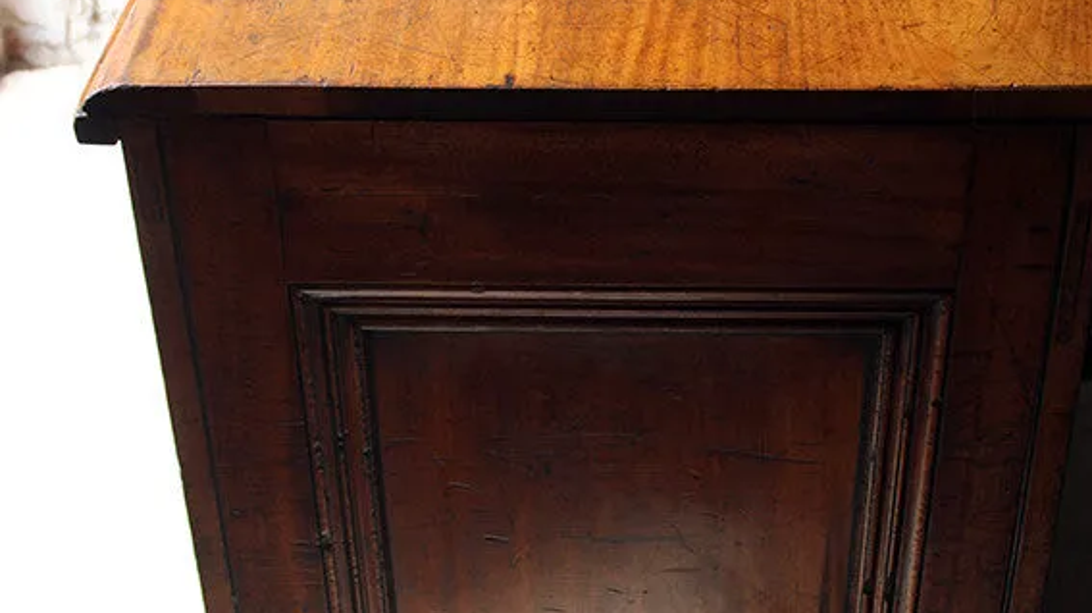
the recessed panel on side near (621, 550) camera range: 2.06 meters
